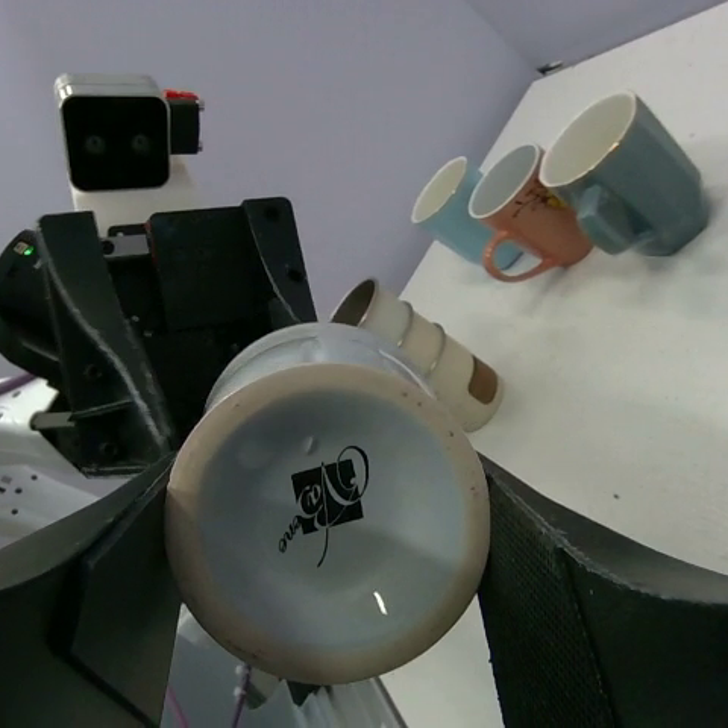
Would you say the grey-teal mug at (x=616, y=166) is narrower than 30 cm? yep
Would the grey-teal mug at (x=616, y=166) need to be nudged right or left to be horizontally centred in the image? left
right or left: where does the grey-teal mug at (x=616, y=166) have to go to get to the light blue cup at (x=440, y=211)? left
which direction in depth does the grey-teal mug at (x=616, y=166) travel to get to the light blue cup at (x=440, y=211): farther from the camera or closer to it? farther
